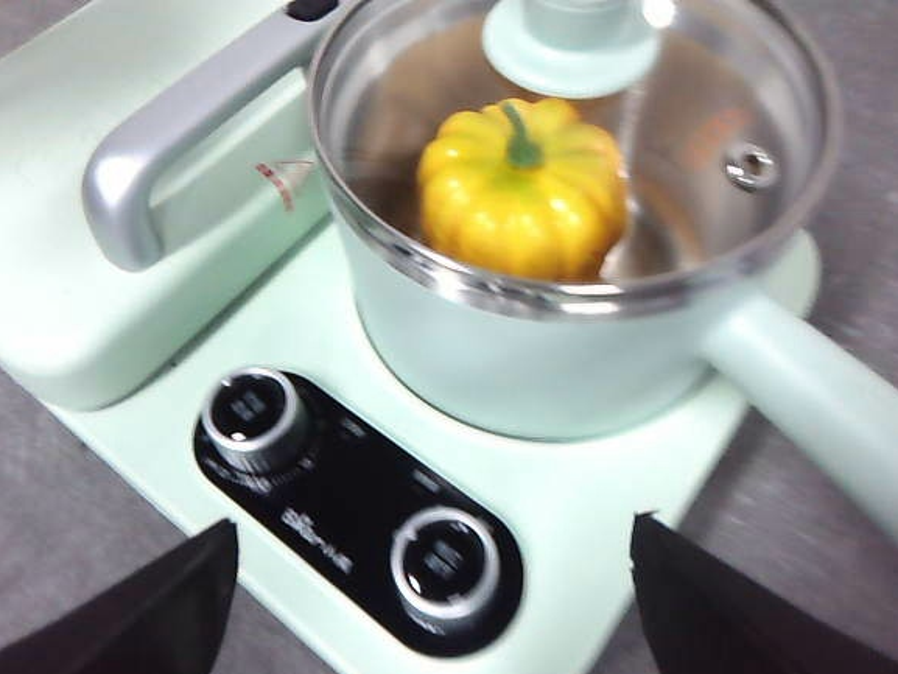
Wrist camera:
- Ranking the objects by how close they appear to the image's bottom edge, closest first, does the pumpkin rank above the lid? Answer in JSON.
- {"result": "yes"}
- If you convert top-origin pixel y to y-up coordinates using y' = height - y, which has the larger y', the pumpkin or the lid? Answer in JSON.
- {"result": "the lid"}
